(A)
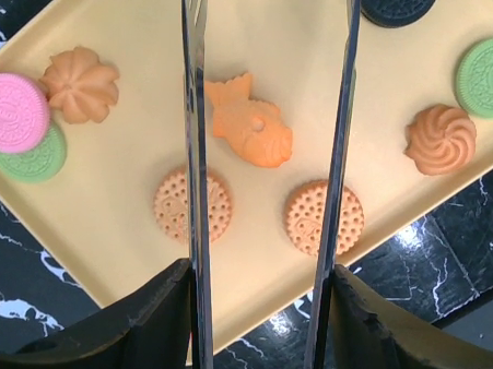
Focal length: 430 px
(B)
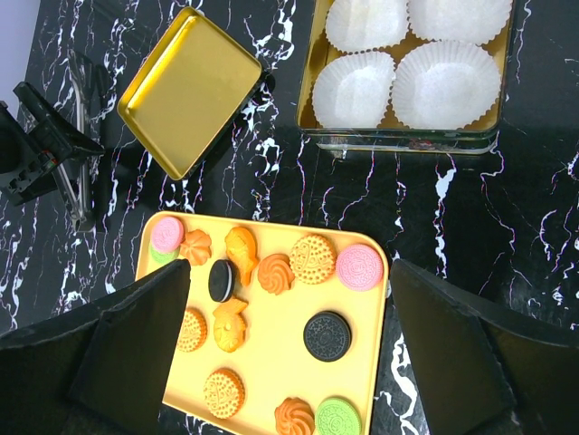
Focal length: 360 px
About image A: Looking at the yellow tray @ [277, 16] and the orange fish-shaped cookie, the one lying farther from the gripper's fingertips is the yellow tray.
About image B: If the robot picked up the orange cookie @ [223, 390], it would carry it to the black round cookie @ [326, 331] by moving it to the right in the frame.
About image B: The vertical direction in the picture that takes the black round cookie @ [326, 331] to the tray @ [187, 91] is up.
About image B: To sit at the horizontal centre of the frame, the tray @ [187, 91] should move right.
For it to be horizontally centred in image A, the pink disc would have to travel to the right.
